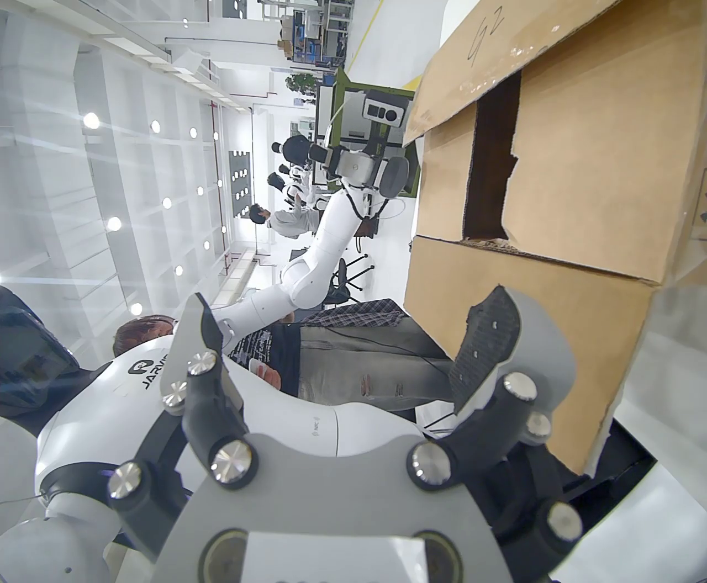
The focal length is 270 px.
Input: Compared with the spot at 158,31, is the spot at 209,150 farther from the camera? Reply YES or NO.
Output: YES.
Input: how far away is the spot at 295,16 from the camera in this shot
Round it. Use a full sentence.
Output: Seen from the camera, the spot at 295,16 lies at a depth of 4.0 m.
Input: Based on this photo, what's the distance between the spot at 158,31 and the spot at 89,377? Round it. Use a full sentence.
Output: The spot at 89,377 lies at a distance from the spot at 158,31 of about 6.5 m.
Input: How far into the scene is the spot at 89,377, counting from the camera? Round it. Use a full sentence.
Output: Relative to the camera, the spot at 89,377 sits at a depth of 0.4 m.
Input: Compare the spot at 284,245 with the spot at 511,538: which one is closer to the camera? Use a full sentence.
Output: Of the spot at 511,538 and the spot at 284,245, the one nearer the lens is the spot at 511,538.
Input: What's the distance to the spot at 80,193 from the camera position? Round it. Use a full sentence.
Output: The distance between the lens and the spot at 80,193 is 3.7 m.
Input: Next, the distance between the spot at 295,16 and the spot at 80,193. Round it. Use a full sentence.
Output: From the spot at 295,16 to the spot at 80,193 it is 4.4 m.
